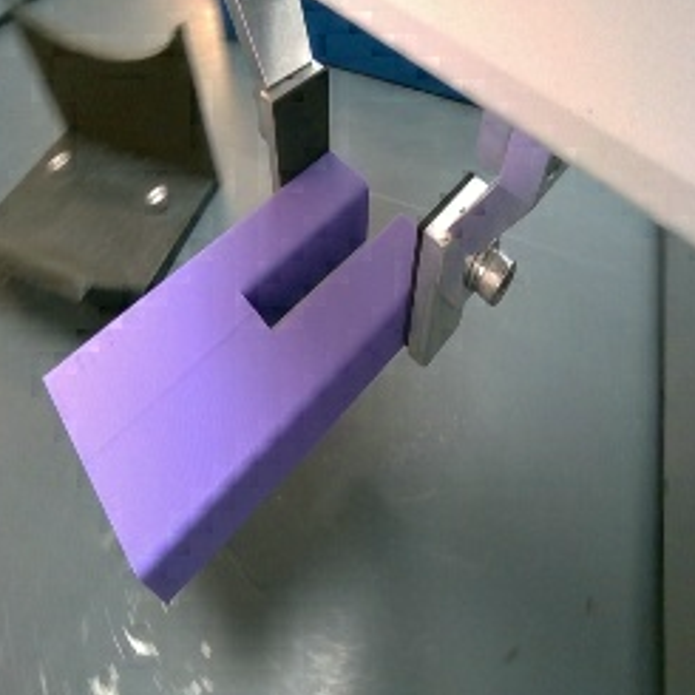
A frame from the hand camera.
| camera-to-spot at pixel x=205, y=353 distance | 11.5 cm |
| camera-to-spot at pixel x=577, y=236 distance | 24.9 cm |
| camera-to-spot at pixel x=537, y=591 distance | 16.8 cm |
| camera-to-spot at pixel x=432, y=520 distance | 18.1 cm |
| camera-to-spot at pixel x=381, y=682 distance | 15.6 cm |
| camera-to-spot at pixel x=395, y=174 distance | 27.7 cm |
